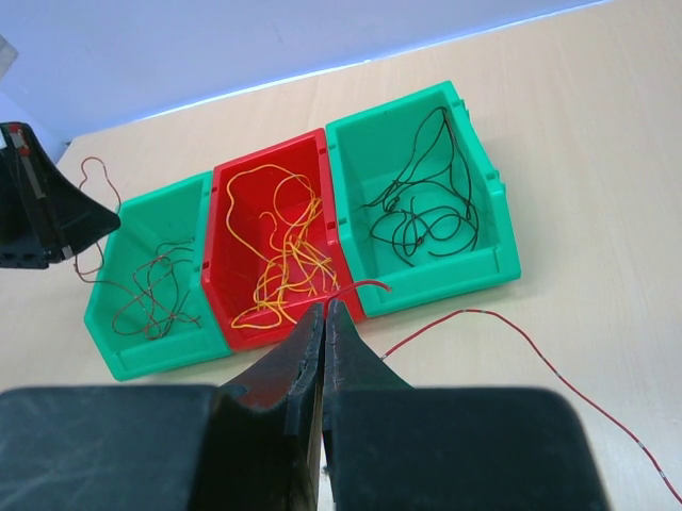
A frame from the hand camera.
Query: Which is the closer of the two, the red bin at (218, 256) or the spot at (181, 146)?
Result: the red bin at (218, 256)
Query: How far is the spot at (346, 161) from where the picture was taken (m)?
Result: approx. 0.396m
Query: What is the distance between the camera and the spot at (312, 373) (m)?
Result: approx. 0.086m
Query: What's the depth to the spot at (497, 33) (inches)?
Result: approx. 20.1in
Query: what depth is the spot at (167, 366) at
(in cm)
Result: approx. 37.0cm
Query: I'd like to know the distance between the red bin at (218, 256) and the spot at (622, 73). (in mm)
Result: approx. 424mm
